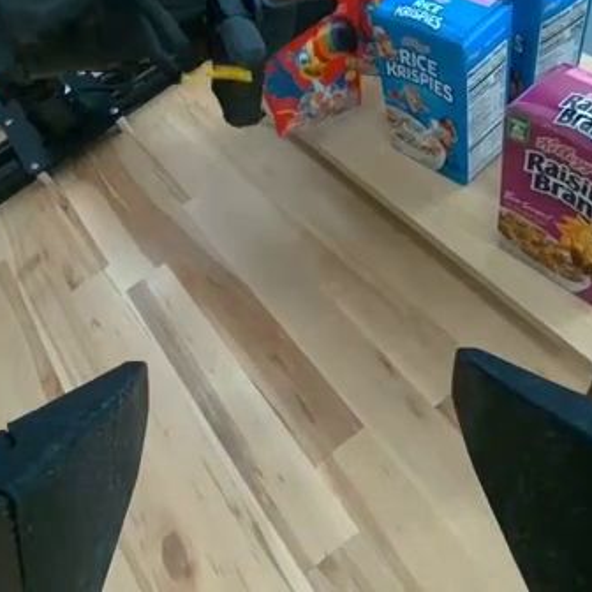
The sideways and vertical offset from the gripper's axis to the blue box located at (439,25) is 92 mm to the right and 74 mm up.
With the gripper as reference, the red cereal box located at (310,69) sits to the right.
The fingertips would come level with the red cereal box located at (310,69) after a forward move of 320 mm.
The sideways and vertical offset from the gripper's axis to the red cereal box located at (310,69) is 35 mm to the right and 51 mm up.
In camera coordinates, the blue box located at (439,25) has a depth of 298 mm.
